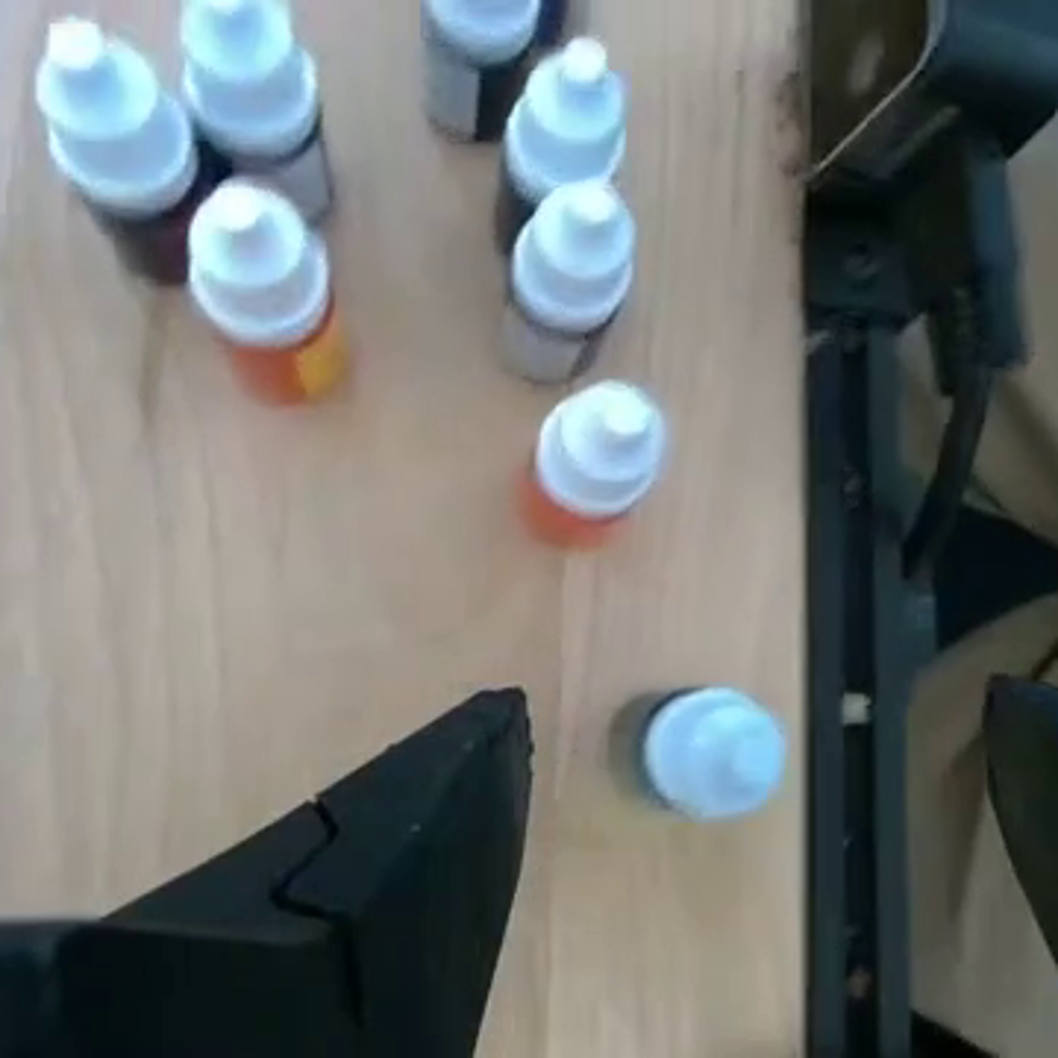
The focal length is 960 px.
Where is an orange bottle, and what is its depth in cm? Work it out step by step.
Location: (260, 260)
Endpoints: (212, 324), (326, 258)
Size in pixels = √((326 - 212)² + (324 - 258)²) = 132 px
Real size ≈ 1.8 cm
Depth = focal length × real size / size in pixels = 960 × 1.8 / 132 = 13.1 cm
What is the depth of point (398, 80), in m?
0.173
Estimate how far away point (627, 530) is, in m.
0.171
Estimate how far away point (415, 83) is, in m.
0.173
